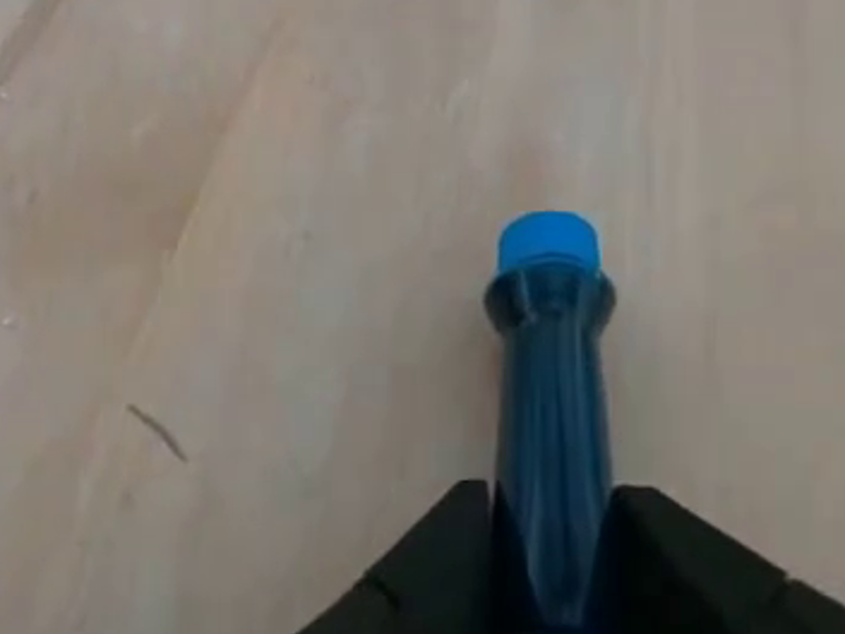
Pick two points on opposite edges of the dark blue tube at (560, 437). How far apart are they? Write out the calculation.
True size ≈ 1.4 cm
Opposite edges: (501, 438), (607, 437)
Size in pixels = √((607 - 501)² + (438 - 437)²) = 106 px
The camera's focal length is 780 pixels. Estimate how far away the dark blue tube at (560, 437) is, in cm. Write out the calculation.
Depth = focal length · true size / size in pixels = 780 · 1.4 / 106 = 10.3 cm
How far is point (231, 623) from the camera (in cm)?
10.4
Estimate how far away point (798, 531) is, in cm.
11.3
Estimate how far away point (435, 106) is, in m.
0.16
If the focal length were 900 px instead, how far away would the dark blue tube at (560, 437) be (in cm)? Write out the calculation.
Depth = focal length · true size / size in pixels = 900 · 1.4 / 106 = 11.9 cm
